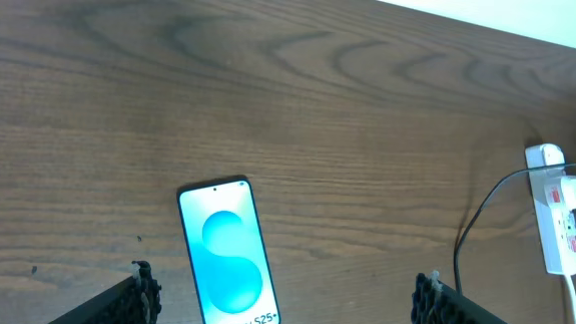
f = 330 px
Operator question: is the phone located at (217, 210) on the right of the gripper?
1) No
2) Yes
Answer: 1)
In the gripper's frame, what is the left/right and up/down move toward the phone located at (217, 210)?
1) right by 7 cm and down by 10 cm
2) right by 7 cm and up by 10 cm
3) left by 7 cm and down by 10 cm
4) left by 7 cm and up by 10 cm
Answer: 3)
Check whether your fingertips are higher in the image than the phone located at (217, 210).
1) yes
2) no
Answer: 2)
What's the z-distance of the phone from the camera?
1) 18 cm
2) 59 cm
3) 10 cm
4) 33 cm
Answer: 4)
